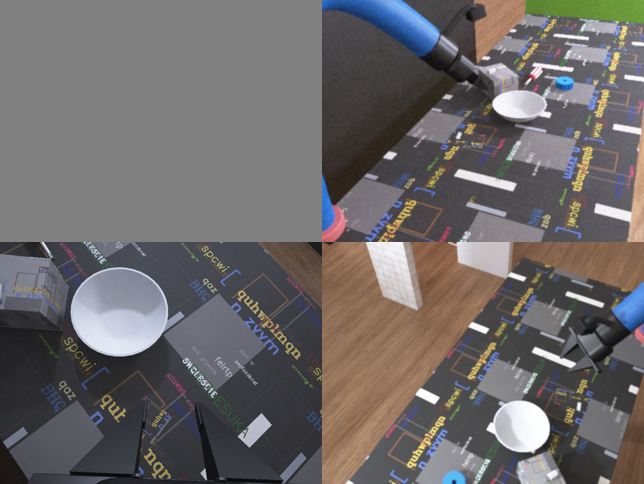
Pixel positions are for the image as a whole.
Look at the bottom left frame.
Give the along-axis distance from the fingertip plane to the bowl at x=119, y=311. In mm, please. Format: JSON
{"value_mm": 195}
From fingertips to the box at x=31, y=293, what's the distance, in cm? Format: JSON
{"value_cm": 22.5}
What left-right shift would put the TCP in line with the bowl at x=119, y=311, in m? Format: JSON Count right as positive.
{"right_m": -0.078}
